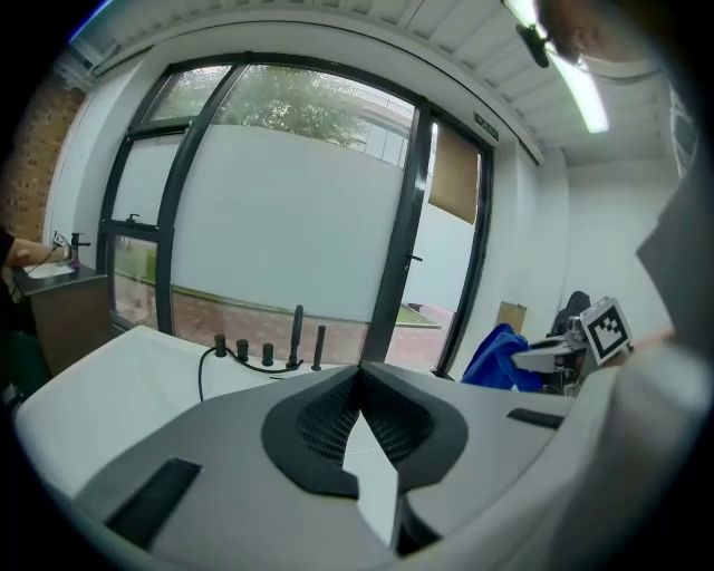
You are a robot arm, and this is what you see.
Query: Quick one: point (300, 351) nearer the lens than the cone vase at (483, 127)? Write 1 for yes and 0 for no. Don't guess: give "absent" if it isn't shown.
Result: absent
Query: How far apart are point (453, 317) and point (393, 292) in real space, point to point?
Result: 73.6 cm
Query: Locate a blue cloth and estimate the distance from the camera (centimeters). Don't guess: give "absent" if it isn't shown.
Result: (502, 355), 21.4 cm
